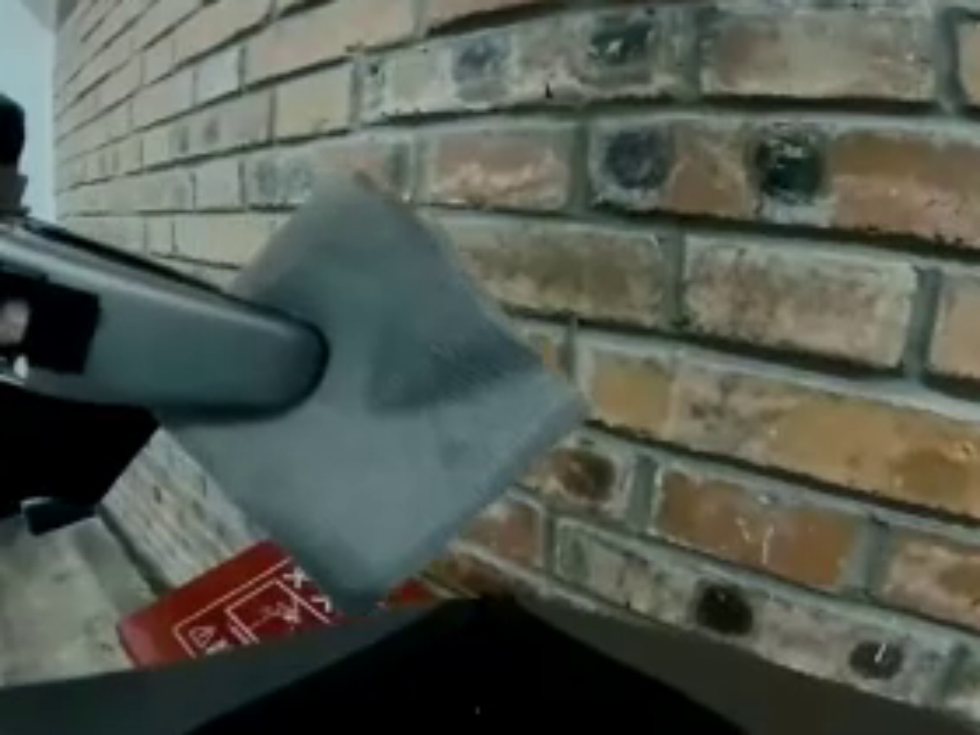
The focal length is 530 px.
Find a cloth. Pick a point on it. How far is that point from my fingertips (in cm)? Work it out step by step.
Where the fingertips would meet: at (454, 593), depth ≈ 10.7 cm
Cloth: at (428, 411), depth ≈ 15.1 cm
Ahead = object depth - fingertip depth = 15.1 - 10.7 = 4.4 cm
Right of the fingertips ≈ -1.0 cm
Down from the fingertips ≈ -3.4 cm
Distance = sqrt(ahead^2 + right^2 + down^2) = sqrt(4.4^2 + (-1.0)^2 + (-3.4)^2) = 5.6 cm
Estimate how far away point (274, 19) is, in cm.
42.4
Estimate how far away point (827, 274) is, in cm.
21.7
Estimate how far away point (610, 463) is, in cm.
30.2
